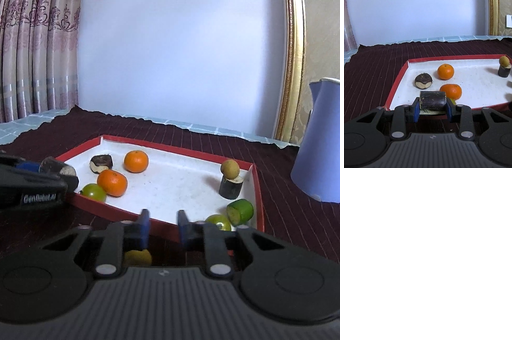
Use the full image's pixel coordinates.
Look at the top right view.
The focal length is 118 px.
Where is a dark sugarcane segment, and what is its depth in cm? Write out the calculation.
Position in the image: (433, 100)
Opposite edges: (419, 100), (446, 101)
Size in pixels = sqrt((446 - 419)^2 + (101 - 100)^2) = 27 px
Real size: about 3.1 cm
Distance from the camera = focal length * real size / size in pixels = 118 * 3.1 / 27 = 13.5 cm
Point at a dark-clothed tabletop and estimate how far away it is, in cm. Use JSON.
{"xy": [371, 64], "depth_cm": 42.2}
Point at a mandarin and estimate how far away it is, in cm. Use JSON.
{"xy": [451, 93], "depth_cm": 21.1}
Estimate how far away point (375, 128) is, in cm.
6.2
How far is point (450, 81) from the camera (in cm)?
29.2
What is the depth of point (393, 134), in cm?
6.0
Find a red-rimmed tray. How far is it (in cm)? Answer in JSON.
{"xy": [396, 83], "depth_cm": 25.7}
